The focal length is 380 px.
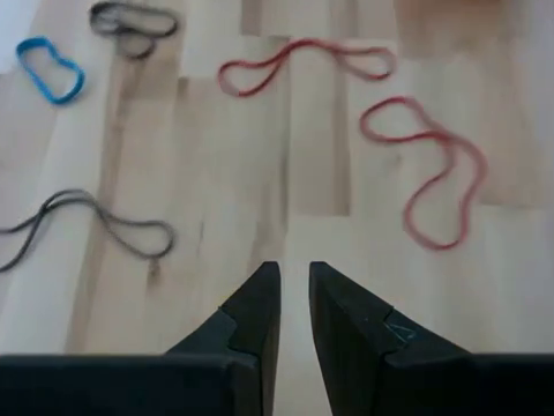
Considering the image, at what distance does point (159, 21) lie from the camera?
309mm

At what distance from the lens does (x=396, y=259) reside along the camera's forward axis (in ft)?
0.804

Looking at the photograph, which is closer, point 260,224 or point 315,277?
point 315,277

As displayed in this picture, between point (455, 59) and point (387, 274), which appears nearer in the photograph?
point (387, 274)

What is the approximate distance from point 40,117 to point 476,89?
0.333 m

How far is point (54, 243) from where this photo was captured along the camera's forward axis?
0.240 m

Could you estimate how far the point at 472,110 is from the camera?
0.288 m

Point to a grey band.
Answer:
(73, 198)

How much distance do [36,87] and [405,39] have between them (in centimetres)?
29.8

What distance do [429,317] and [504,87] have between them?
0.191 meters

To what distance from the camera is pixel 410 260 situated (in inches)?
9.64

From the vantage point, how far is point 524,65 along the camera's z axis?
30.4cm

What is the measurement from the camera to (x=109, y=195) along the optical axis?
0.830 feet

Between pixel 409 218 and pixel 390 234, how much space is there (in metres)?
0.017

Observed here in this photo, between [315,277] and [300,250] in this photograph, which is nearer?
[315,277]

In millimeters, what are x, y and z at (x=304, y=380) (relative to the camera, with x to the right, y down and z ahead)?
(16, 101, 217)

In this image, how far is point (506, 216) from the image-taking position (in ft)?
0.846

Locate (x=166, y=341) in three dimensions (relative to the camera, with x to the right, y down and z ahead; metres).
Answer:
(-0.067, 0.081, 0.222)
